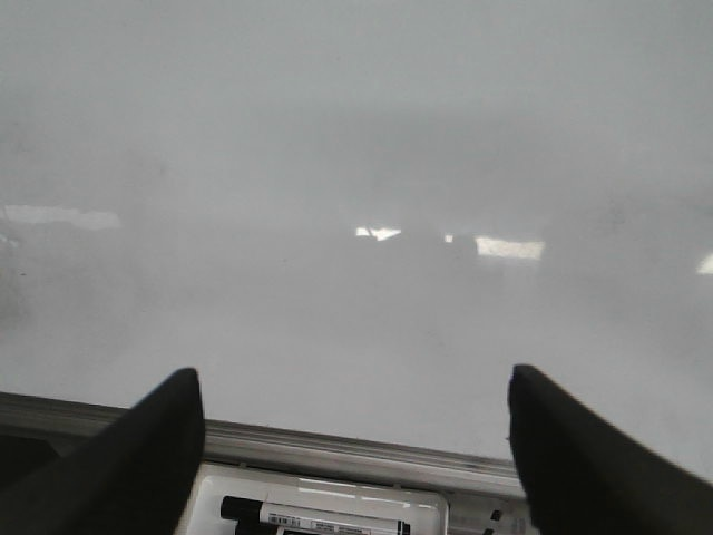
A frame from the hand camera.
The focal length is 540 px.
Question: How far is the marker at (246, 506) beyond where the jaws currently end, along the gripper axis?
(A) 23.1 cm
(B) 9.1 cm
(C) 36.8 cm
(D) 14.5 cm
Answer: A

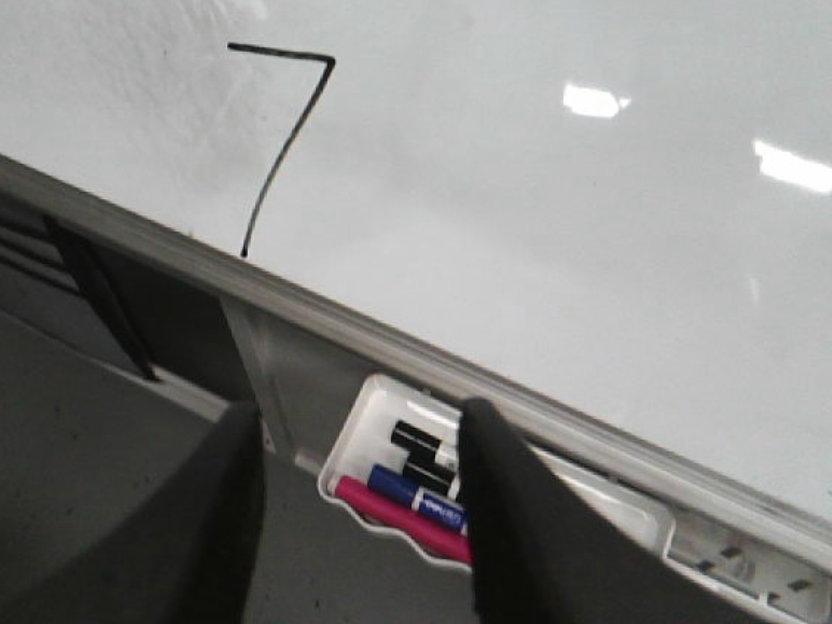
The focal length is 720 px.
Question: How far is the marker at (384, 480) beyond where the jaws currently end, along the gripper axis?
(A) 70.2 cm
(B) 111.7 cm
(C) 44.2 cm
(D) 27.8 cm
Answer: D

